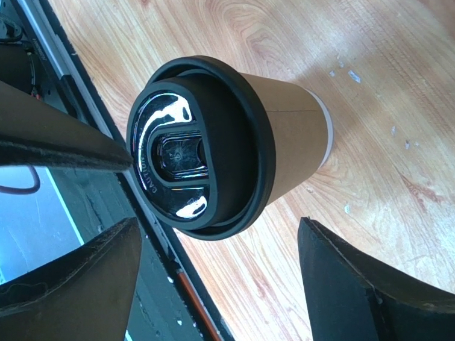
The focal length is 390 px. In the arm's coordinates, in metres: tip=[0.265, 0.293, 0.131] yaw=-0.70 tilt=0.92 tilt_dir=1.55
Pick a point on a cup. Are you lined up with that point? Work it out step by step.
Cup: pixel (231, 131)
Spot straight below the gripper: (255, 212)
Error right in the image ≈ -0.006 m
Error up in the image ≈ 0.035 m
Image right, in the arm's axes = (cos(yaw), sin(yaw)) = (cos(-0.70), sin(-0.70)) = (0.765, -0.644)
Image up, in the arm's axes = (-sin(yaw), cos(yaw)) = (0.644, 0.765)
Move = error right × image right + error up × image up = -0.006 × (0.765, -0.644) + 0.035 × (0.644, 0.765) = (0.018, 0.031) m
New position = tip + move = (0.265, 0.293) + (0.018, 0.031) = (0.283, 0.324) m
Length of the move = √(0.018² + 0.031²) = 0.036 m
Lined up (within 0.02 m)? 0.036 ≥ 0.02, so no
